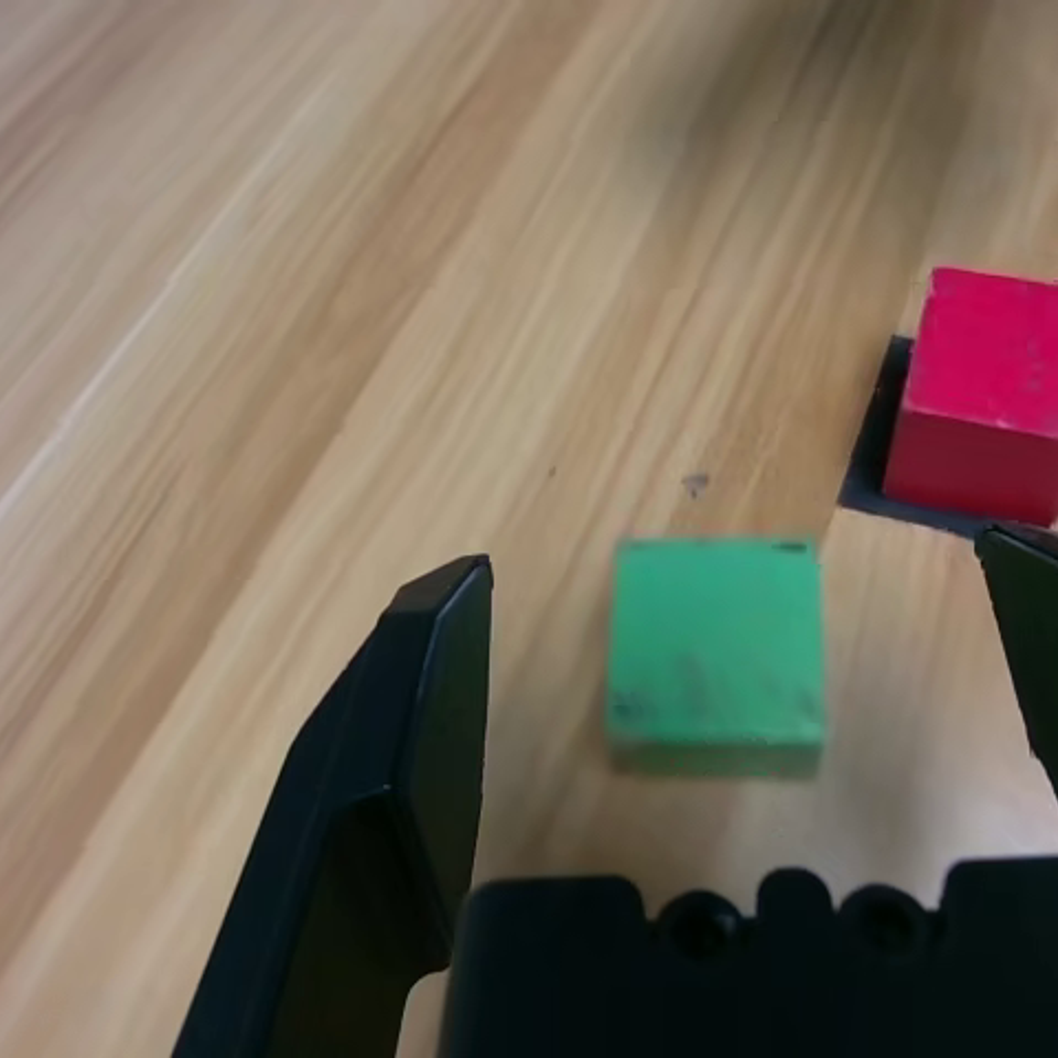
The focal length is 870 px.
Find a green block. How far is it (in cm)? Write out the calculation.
Location: (715, 693)
Edge pixels: (611, 657), (823, 657)
Size in the image = 823 − 611 = 212 px
Physical size ≈ 4.1 cm
Depth = focal length × physical size ÷ size in the image = 870 × 4.1 ÷ 212 = 16.8 cm
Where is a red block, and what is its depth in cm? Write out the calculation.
Location: (999, 430)
Edge pixels: (984, 514), (1023, 281)
Size in the image = √((1023 − 984)² + (514 − 281)²) = 236 px
Physical size ≈ 5.3 cm
Depth = focal length × physical size ÷ size in the image = 870 × 5.3 ÷ 236 = 19.5 cm
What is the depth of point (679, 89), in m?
0.286
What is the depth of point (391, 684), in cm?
8.6
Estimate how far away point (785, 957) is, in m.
0.058
